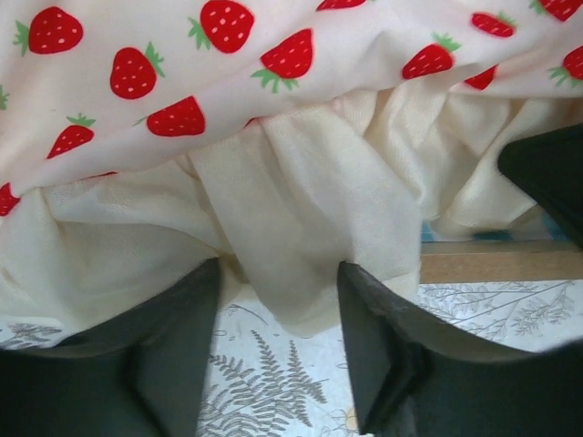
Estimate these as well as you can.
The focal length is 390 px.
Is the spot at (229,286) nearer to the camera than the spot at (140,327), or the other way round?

spot at (140,327)

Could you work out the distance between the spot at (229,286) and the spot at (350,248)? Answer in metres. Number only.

0.051

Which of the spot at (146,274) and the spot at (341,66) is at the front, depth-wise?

spot at (341,66)

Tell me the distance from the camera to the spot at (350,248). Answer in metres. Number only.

0.138

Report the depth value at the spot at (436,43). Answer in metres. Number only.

0.121

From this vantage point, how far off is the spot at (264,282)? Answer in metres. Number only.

0.141

